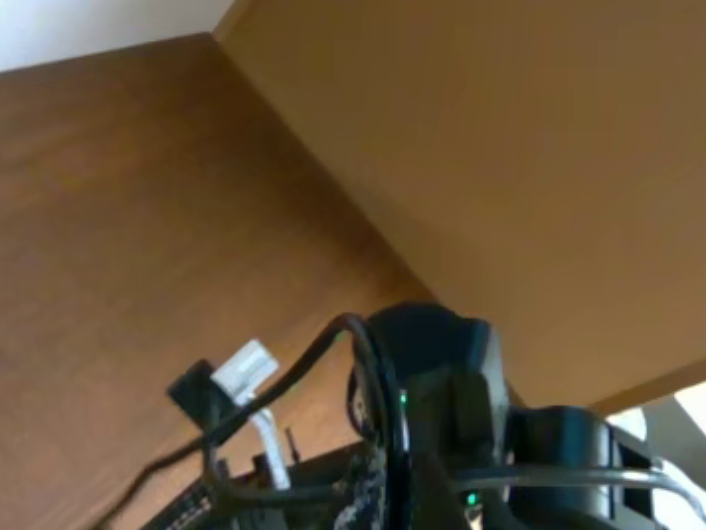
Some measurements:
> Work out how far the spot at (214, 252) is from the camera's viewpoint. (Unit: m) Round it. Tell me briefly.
Looking through the camera, the spot at (214, 252) is about 0.78 metres away.
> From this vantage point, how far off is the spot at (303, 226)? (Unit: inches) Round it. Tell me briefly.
Measured from the camera, the spot at (303, 226) is 36 inches away.
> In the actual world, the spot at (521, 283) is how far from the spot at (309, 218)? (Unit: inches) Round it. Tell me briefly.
The spot at (521, 283) and the spot at (309, 218) sit about 13 inches from each other.
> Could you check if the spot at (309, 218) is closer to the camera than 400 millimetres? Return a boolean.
false
